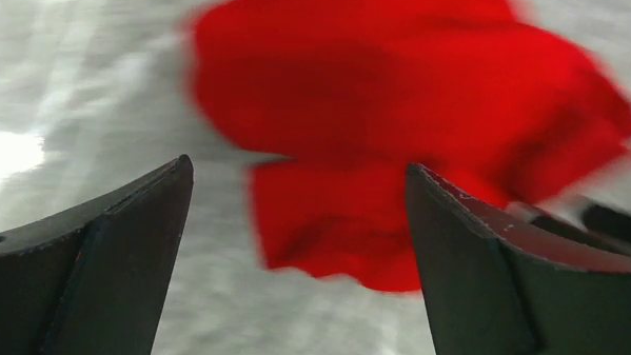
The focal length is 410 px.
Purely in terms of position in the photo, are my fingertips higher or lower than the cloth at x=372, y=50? lower
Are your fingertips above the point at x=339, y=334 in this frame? yes
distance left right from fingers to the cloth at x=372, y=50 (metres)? right: 0.038 m
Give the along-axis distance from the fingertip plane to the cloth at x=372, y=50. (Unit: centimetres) approximately 9.8 cm
